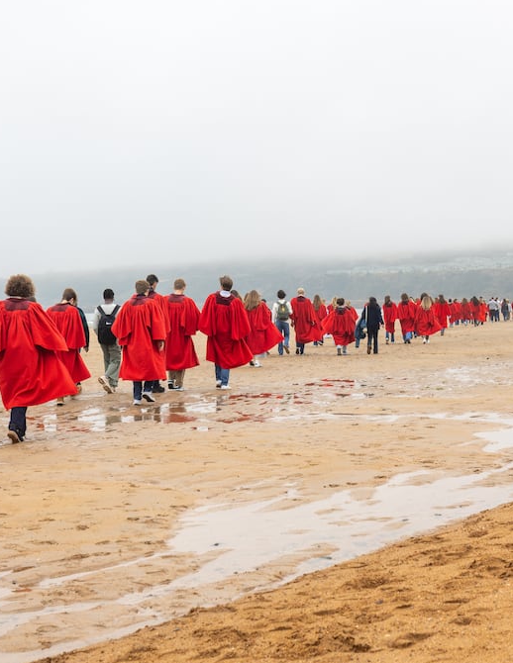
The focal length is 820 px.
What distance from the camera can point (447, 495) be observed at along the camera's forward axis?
6.97 m

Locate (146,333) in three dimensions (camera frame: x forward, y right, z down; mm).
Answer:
(14037, -1884, 42)

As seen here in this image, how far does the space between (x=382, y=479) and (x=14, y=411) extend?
534 cm

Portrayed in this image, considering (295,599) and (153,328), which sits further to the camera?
(153,328)

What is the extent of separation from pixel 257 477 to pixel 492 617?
14.6 ft

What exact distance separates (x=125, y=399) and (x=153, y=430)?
4270 mm

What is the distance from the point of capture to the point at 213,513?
6.76 meters

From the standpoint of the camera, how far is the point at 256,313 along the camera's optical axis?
21.3m

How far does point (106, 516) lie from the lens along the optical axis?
6.74 meters

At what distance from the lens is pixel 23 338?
10.7 meters

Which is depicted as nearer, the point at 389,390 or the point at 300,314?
the point at 389,390

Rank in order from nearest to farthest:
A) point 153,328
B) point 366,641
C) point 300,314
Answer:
point 366,641 → point 153,328 → point 300,314

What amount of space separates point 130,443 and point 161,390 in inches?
219

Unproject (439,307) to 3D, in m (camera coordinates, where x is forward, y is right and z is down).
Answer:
(36.54, 8.26, -1.09)

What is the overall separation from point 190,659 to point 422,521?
2.92m

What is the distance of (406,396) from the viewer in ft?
45.9

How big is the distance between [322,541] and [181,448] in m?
3.97

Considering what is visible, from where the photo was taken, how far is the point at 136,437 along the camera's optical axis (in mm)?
10517

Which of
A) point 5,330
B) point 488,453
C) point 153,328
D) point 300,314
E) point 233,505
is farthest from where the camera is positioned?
point 300,314

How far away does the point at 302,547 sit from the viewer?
571cm

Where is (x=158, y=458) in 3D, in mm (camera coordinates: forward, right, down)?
(9022, -1063, 1392)

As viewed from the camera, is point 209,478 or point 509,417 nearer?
point 209,478

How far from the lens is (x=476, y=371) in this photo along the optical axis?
18.9 meters
